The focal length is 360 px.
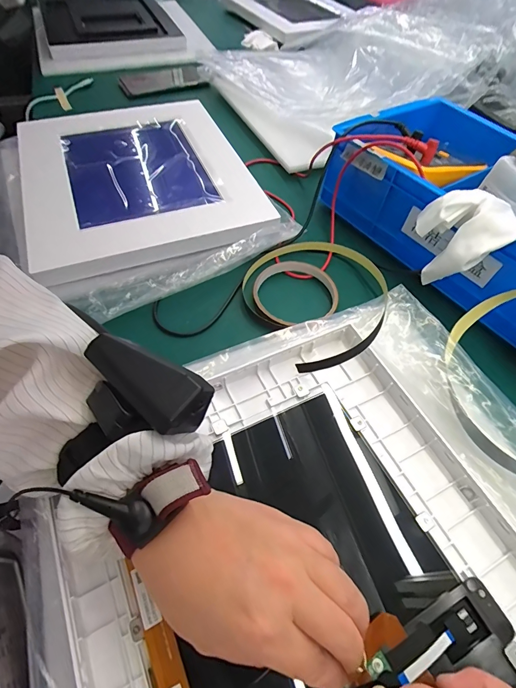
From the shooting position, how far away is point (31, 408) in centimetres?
18.5

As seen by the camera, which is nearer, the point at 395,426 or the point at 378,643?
the point at 378,643

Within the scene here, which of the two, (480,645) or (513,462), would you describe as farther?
(513,462)

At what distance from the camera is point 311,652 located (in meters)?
0.163

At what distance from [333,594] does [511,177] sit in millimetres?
360

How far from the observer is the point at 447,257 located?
0.309 m

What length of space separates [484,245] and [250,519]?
10.81 inches

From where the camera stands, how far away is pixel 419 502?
0.245 m

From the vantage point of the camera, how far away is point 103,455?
171 mm

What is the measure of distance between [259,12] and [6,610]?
4.051 feet

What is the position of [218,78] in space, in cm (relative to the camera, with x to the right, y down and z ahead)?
(-7.0, -46.7, 63.4)

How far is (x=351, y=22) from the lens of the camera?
0.591 m

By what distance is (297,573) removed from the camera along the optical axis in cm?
16.7

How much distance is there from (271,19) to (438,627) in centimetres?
126.0

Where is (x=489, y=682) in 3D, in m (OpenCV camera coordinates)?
(0.111, 0.162, 0.173)

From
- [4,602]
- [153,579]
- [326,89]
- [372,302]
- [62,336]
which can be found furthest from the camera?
[326,89]

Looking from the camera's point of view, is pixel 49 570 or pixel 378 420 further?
pixel 378 420

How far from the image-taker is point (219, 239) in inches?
15.07

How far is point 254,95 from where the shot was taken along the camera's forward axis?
574mm

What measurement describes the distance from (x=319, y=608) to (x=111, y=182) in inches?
18.93

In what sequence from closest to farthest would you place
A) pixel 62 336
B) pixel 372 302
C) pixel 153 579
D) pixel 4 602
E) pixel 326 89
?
1. pixel 153 579
2. pixel 62 336
3. pixel 4 602
4. pixel 372 302
5. pixel 326 89

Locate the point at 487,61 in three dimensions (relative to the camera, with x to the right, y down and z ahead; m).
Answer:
(0.340, -0.419, 0.536)

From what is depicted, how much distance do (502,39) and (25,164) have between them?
0.681m
